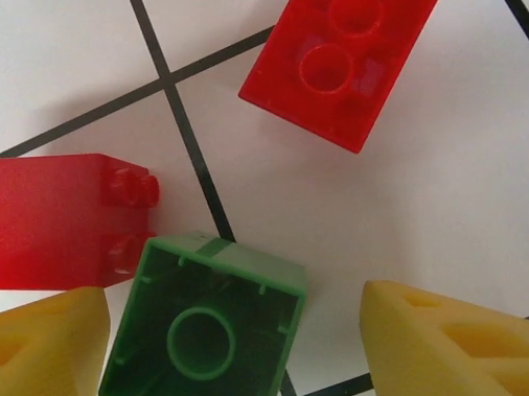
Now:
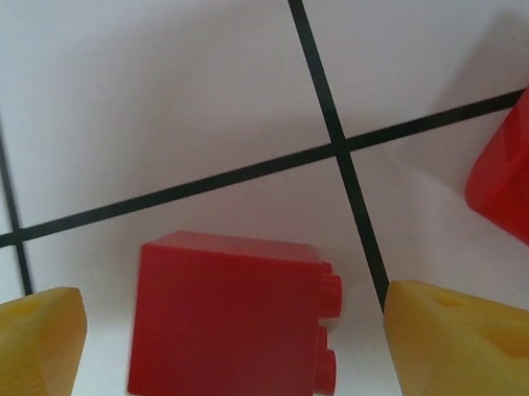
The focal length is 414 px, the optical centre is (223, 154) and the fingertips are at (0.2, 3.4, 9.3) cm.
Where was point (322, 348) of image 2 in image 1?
[136, 232]
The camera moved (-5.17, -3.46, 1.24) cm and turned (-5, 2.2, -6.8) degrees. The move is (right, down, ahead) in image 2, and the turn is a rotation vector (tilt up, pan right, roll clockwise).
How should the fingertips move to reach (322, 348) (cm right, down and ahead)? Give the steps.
In image 1: (136, 232)
Lens distortion: small
With the camera's turn undone = (136, 232) rotated by (5, -2.2, 6.8) degrees = (114, 184)
Shift in x = 114 − 322 = -208 px
Pixels from centre = 114 − 223 = -109 px
Depth = (focal length × move right − pixels from centre × move ahead) / shift = (414 × (-5.17) − (-109) × 1.24) / (-208) = (-2140.38 − (-135.16)) / (-208) = -2005.22 / (-208) = 9.6 cm
Right of the camera = (x − centre x) × depth / focal length = (322 − 223) × 9.6 / 414 = 2.3 cm
Down from the camera = (y − centre y) × depth / focal length = (348 − 154) × 9.6 / 414 = 4.5 cm
Offset = (right, down, depth) − fingertips = (2.3, 4.5, 9.6) − (0.2, 3.4, 9.3) = (2.1, 1.1, 0.3) cm
Would the fingertips close on that exact spot? maybe
